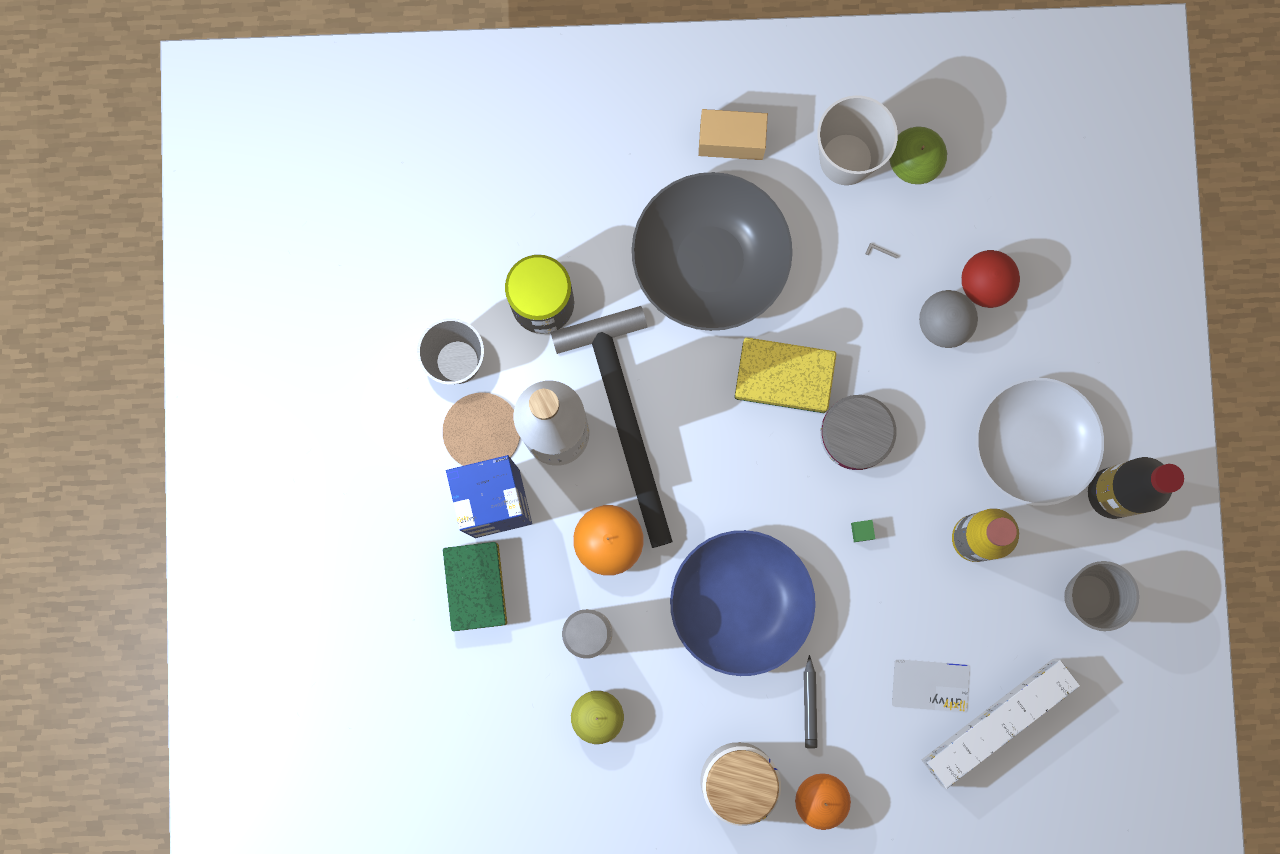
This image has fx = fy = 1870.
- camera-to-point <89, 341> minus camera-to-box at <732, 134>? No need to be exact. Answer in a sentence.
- With the box at <732, 134> set to zero depth, point <89, 341> sits at 0.9 m.
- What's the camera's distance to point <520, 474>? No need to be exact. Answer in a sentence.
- The camera sees point <520, 474> at a depth of 2.2 m.
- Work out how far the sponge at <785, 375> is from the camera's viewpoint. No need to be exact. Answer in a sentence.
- The depth of the sponge at <785, 375> is 2.2 m.
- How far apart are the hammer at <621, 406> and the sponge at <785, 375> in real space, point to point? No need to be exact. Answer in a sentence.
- Measured point to point, the hammer at <621, 406> and the sponge at <785, 375> are 0.2 m apart.
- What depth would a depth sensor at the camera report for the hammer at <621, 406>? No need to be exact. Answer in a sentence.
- The camera is separated from the hammer at <621, 406> by 2.2 m.
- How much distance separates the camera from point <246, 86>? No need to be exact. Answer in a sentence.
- The picture puts point <246, 86> at a depth of 2.2 m.
